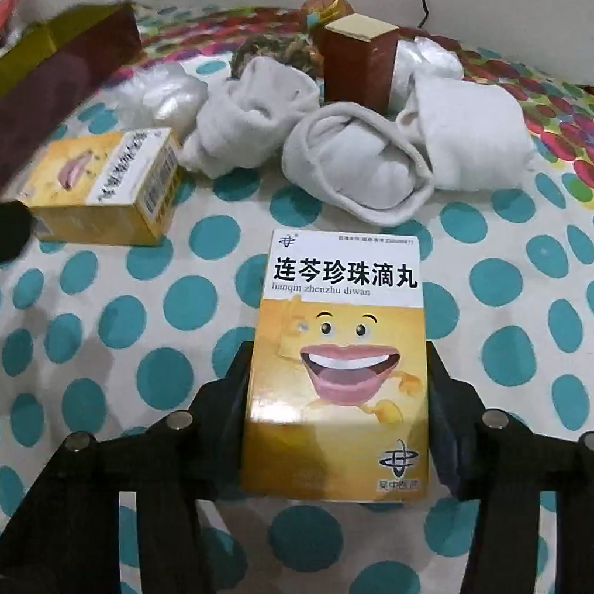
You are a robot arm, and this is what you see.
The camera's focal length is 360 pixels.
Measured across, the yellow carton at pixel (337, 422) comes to 50 millimeters.
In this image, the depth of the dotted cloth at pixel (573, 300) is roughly 146 millimeters.
